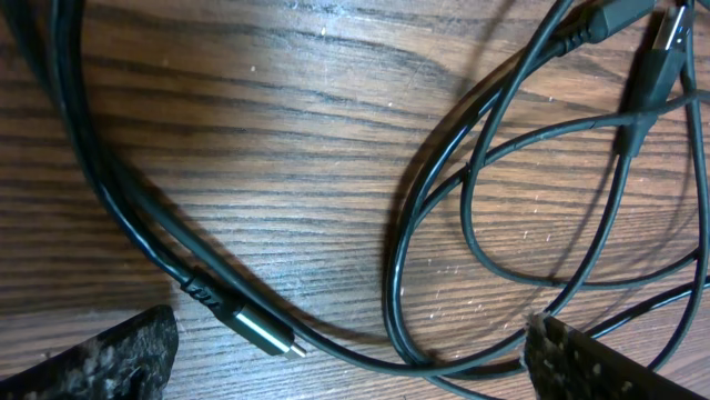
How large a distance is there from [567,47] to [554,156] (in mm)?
37

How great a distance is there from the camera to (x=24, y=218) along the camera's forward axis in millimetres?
82

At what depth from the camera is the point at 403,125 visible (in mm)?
105

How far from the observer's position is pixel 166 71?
0.081 meters

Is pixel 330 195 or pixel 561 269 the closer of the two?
pixel 330 195

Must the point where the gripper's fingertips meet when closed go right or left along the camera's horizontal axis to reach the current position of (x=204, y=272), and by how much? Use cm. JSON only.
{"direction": "left", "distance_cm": 4.2}

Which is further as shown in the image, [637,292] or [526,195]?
[637,292]

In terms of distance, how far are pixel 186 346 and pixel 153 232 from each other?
3.8 centimetres

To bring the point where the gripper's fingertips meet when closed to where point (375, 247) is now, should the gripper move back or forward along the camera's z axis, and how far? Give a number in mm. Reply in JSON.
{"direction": "forward", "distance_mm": 22}

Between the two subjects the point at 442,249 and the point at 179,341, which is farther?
the point at 442,249

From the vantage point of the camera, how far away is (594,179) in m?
0.140

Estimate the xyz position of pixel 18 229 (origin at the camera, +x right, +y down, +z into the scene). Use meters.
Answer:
(-0.078, 0.007, 0.083)

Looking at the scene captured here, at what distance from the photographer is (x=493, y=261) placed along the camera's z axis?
0.135m

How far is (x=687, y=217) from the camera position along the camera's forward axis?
0.560 feet

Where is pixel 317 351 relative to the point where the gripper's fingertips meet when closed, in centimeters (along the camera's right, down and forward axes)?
(-1.2, 1.9, 3.1)

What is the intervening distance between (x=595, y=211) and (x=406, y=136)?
0.096 m

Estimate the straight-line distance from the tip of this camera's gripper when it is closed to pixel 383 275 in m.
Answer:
0.031

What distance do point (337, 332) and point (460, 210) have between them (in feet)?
0.196

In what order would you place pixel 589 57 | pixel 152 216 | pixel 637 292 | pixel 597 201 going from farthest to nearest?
pixel 637 292 > pixel 597 201 > pixel 589 57 > pixel 152 216

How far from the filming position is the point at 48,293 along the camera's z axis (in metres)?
0.090

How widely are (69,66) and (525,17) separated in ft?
0.380

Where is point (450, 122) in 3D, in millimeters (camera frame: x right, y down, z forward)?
(29, -24, 110)

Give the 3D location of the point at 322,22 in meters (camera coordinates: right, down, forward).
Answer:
(-0.008, -0.043, 0.088)

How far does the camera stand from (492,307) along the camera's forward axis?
14.8 cm

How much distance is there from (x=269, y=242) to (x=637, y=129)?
0.441ft

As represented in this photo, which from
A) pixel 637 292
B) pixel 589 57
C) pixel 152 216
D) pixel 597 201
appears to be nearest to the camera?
pixel 152 216

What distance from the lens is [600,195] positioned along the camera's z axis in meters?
0.144
